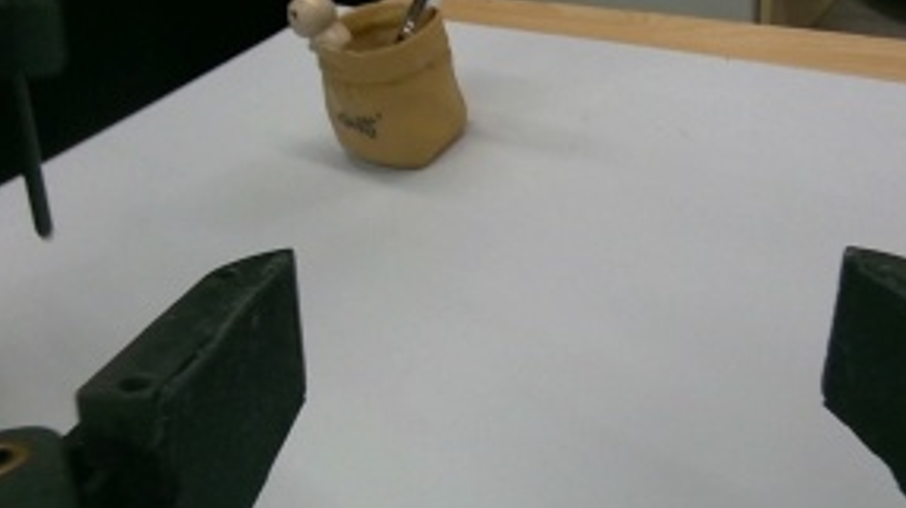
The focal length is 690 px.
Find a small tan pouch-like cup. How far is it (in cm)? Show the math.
Pixel: (396, 105)
Edges: (325, 104), (453, 70)
Size in the image = √((453 − 325)² + (104 − 70)²) = 132 px
Real size ≈ 7.8 cm
Distance from the camera = focal length × real size / size in the image = 690 × 7.8 / 132 = 40.8 cm
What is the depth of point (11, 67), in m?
0.21
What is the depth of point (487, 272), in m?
0.33
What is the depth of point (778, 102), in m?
0.39
